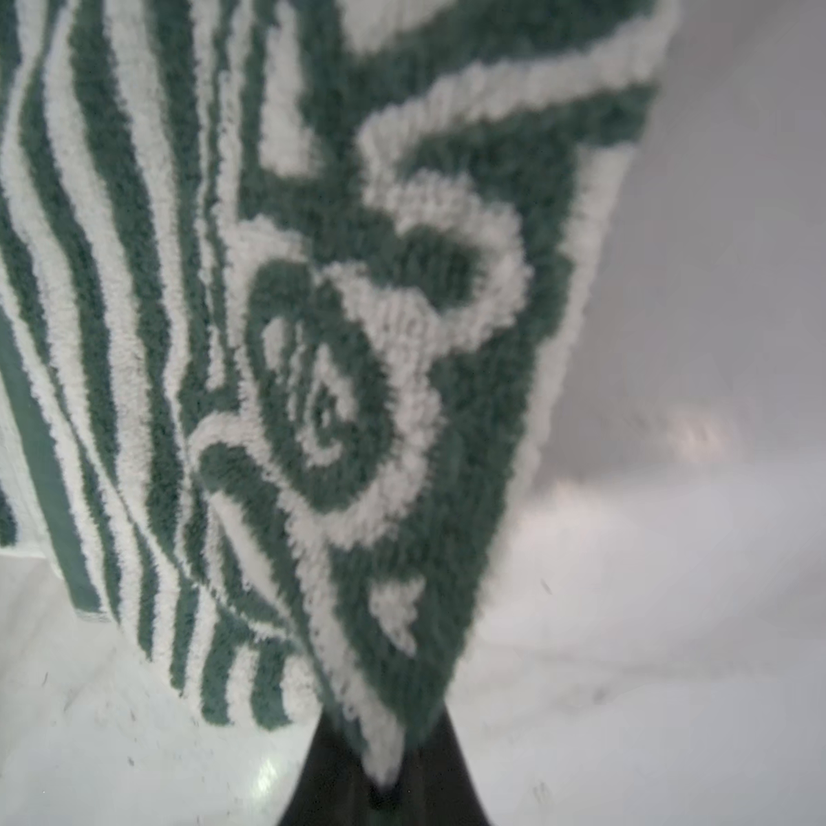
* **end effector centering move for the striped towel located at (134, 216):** left by 5.5cm, up by 7.9cm
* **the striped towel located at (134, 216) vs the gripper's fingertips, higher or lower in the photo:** higher
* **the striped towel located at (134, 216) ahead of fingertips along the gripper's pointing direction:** 4.3cm
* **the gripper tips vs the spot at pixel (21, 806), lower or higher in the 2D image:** higher
